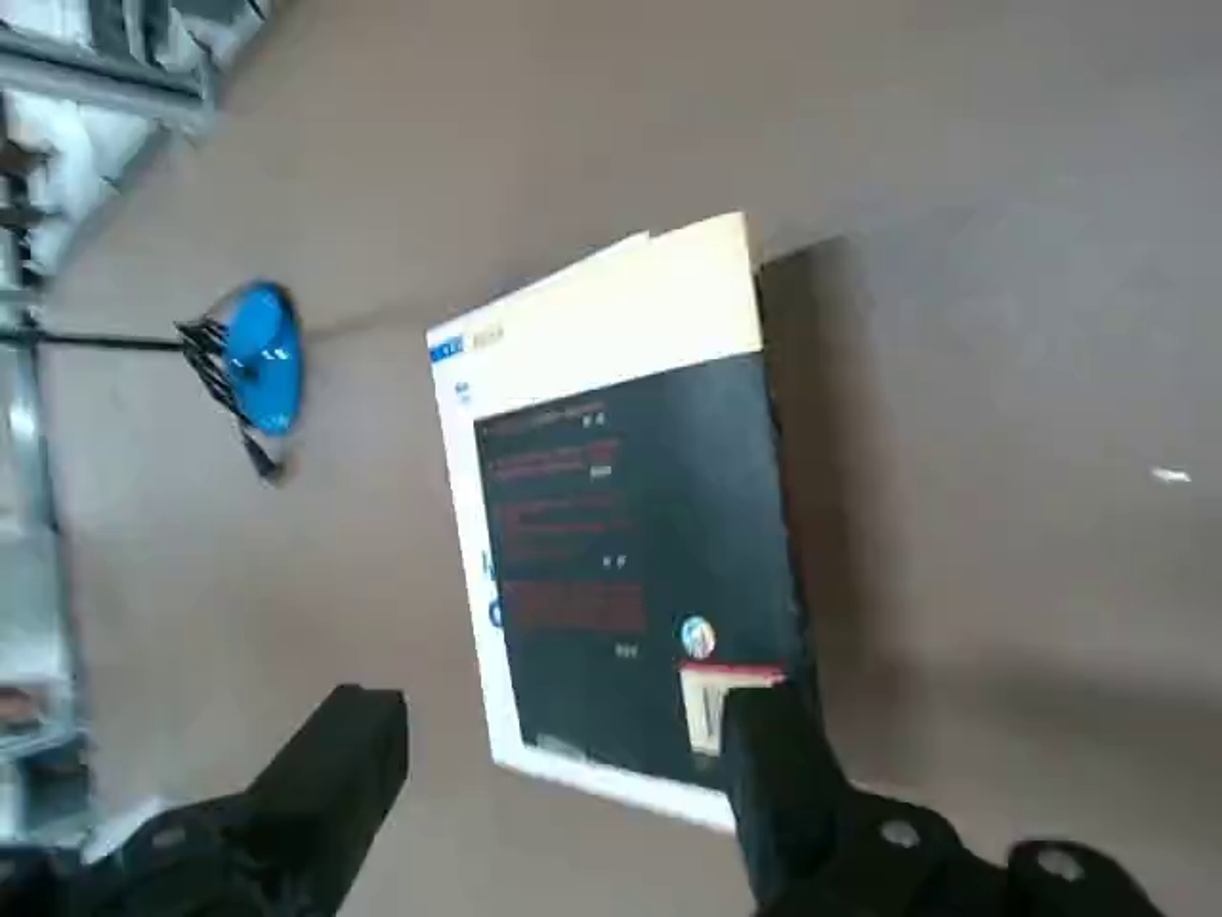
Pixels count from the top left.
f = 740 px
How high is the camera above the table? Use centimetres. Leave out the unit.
26.7

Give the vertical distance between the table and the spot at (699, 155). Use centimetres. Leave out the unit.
0.0

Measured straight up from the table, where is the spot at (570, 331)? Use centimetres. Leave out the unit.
5.2

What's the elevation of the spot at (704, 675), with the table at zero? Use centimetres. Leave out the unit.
5.3

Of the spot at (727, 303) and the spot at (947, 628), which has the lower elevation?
spot at (947, 628)

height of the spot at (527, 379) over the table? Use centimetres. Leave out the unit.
5.2

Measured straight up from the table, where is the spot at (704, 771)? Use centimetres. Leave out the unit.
5.4

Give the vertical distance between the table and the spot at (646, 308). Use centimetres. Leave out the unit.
5.1

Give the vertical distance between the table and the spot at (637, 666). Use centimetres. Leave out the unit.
5.3

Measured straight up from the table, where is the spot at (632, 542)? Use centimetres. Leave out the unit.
5.2

